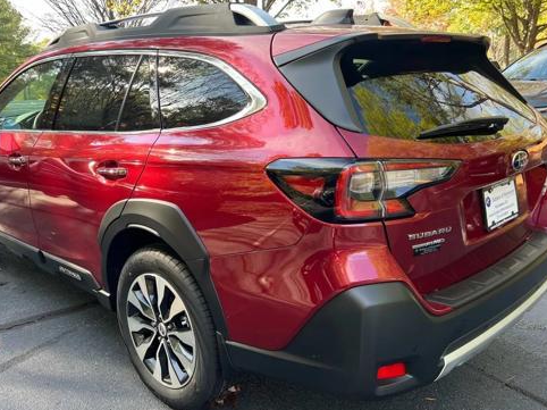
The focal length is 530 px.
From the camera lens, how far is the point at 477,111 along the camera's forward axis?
7.74ft

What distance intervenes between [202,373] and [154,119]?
3.82 feet

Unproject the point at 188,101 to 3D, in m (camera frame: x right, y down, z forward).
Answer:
(-0.37, -0.46, 2.33)

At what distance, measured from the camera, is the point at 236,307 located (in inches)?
81.5

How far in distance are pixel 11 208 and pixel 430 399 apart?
9.12 ft

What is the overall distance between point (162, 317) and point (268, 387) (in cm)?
68

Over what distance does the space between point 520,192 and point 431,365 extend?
999 millimetres

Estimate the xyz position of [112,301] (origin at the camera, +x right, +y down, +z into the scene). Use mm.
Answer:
(-860, 516, 2794)

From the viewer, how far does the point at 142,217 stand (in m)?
2.34

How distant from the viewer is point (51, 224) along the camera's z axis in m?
3.06

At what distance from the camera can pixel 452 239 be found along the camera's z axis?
6.71 feet

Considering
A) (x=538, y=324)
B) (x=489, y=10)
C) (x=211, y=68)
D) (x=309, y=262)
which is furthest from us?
(x=489, y=10)

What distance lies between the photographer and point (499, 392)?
2689mm

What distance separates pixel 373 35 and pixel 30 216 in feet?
7.73

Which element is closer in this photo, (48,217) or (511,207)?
(511,207)

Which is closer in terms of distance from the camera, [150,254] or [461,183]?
[461,183]

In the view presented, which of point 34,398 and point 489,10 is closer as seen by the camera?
point 34,398

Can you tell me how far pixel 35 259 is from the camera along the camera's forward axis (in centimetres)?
333

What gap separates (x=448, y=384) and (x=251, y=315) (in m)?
1.32

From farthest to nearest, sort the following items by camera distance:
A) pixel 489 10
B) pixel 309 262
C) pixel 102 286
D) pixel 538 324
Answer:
1. pixel 489 10
2. pixel 538 324
3. pixel 102 286
4. pixel 309 262

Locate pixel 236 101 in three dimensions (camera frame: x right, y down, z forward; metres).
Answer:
(-0.15, -0.42, 2.15)

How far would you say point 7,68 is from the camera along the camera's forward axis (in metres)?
50.1

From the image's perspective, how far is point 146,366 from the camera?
8.57ft
